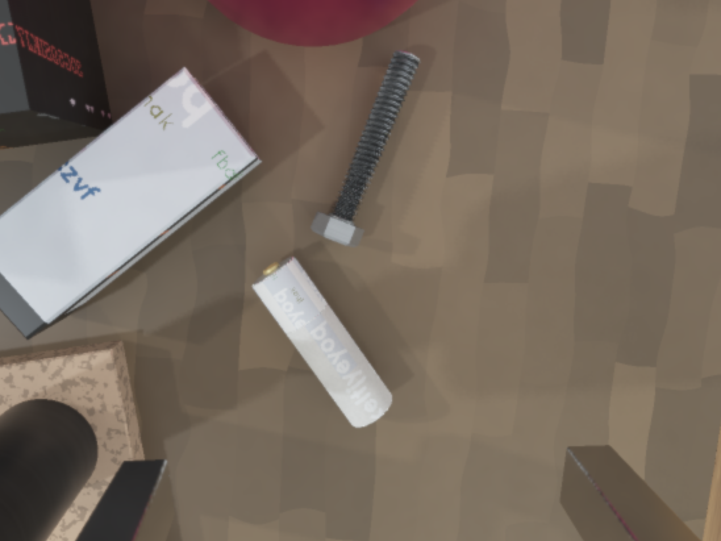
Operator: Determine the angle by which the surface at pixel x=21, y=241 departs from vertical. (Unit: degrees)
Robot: roughly 90°
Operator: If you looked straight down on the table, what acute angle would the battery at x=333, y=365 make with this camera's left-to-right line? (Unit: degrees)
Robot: roughly 56°
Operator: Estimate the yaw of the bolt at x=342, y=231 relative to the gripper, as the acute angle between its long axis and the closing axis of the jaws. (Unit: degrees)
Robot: roughly 67°
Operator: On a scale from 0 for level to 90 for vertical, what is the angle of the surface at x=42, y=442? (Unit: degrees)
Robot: roughly 90°
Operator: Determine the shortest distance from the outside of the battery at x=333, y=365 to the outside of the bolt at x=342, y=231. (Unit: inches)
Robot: roughly 0.3 inches
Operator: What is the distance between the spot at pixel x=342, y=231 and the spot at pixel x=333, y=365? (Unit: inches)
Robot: roughly 1.4 inches
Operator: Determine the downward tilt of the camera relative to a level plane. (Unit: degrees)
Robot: roughly 78°
